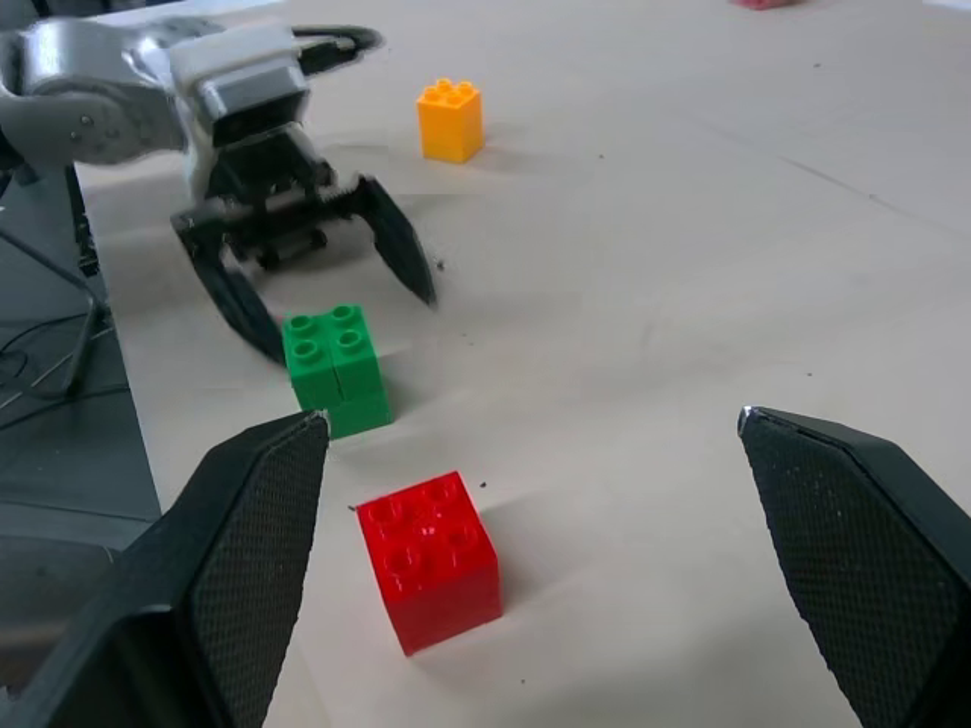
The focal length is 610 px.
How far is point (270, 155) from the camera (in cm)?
26.5
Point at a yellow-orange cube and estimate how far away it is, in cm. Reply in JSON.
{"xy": [449, 106], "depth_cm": 35.7}
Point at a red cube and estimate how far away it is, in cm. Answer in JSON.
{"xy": [430, 546], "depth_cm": 15.2}
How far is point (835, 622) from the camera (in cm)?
7.6
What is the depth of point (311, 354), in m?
0.201
